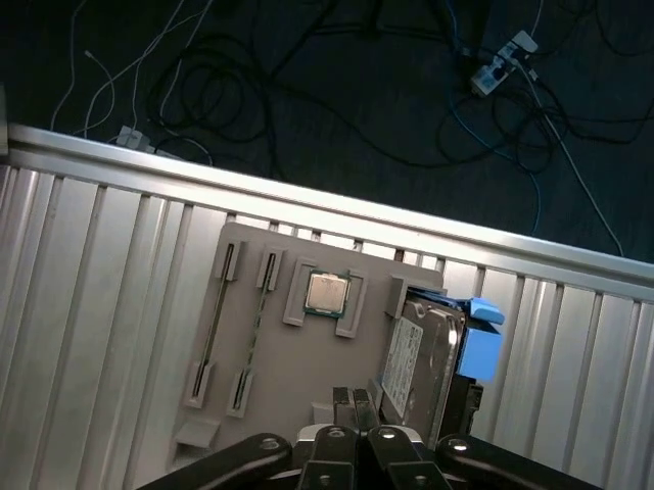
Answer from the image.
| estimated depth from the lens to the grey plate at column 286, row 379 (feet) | 1.2 |
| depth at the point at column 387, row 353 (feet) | 1.1 |
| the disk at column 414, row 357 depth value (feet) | 0.9 |
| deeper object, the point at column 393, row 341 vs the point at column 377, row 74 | point at column 377, row 74 |
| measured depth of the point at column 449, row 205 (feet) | 4.0 |
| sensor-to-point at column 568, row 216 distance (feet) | 4.1 |
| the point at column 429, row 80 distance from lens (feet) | 4.0 |
